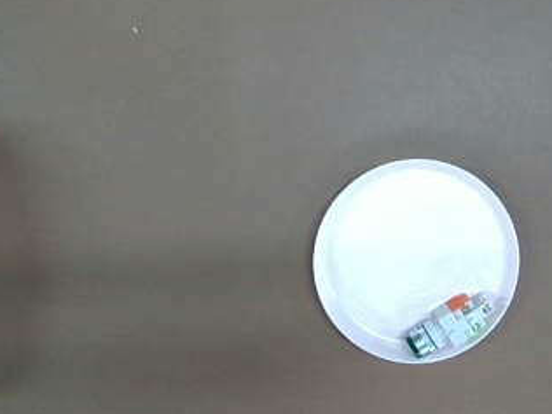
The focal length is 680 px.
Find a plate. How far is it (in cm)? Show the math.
Location: (416, 234)
Endpoints: (313, 262), (517, 262)
Span in the image = 517 − 313 = 204 px
Real span ≈ 18.3 cm
Depth = focal length × real span ÷ span in the image = 680 × 18.3 ÷ 204 = 61.0 cm
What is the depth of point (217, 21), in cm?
59.2
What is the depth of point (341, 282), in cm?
61.7
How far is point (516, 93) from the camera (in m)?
0.60
